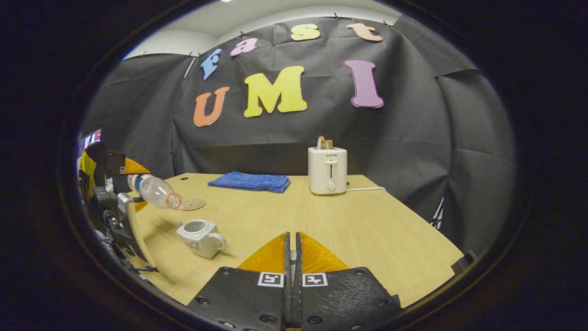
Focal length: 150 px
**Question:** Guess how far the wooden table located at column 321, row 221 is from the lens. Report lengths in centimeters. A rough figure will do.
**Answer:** 31 cm

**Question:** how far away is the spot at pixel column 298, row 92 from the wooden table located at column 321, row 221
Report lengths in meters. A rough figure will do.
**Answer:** 0.66 m

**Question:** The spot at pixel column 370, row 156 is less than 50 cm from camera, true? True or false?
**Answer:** False

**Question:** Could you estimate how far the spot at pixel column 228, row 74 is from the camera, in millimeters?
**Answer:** 737 mm

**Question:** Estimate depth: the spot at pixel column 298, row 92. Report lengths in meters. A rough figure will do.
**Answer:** 0.64 m

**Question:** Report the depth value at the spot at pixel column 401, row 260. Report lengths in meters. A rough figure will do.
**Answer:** 0.14 m

